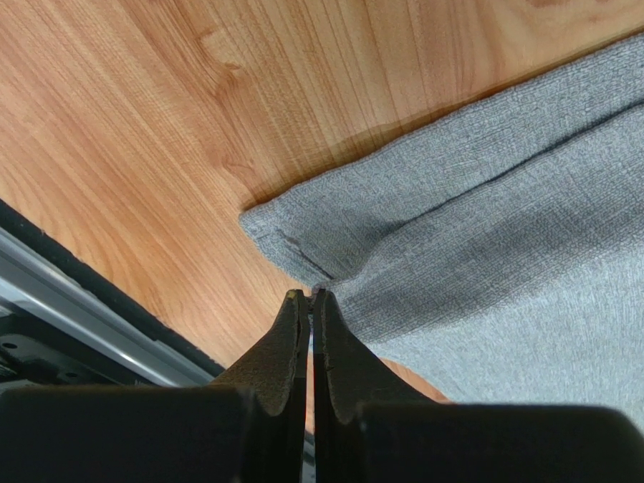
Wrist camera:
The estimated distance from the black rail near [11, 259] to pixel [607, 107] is nine inches.
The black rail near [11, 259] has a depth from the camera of seven inches.
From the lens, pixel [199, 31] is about four inches away.
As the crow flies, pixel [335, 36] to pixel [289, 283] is four inches.
